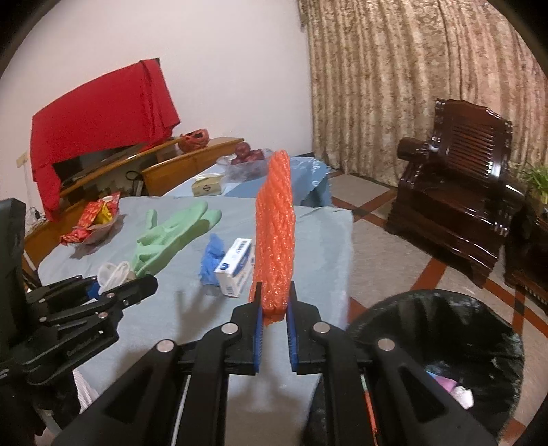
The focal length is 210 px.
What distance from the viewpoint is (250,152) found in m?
0.88

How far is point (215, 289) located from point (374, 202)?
1.65 metres

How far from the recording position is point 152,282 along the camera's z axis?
0.502 feet

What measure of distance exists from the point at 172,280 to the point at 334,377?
43.8cm

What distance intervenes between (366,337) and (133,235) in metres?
0.71

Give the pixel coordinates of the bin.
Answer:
(445,330)

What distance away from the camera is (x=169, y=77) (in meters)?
1.26

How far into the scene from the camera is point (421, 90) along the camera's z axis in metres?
1.18

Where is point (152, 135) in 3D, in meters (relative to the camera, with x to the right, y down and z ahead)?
(-0.820, -0.664, 1.139)

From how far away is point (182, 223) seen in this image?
0.19m

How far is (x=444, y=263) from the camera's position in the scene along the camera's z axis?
0.96 m

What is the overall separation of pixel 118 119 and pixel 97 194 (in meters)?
0.68

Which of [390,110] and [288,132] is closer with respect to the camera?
[390,110]

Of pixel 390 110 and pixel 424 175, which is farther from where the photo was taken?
pixel 390 110

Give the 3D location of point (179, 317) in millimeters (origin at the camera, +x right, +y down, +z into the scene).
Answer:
(-171, 151, 331)

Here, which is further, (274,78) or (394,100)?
(274,78)

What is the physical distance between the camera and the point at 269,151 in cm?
92.9

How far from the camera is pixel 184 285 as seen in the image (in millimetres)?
398
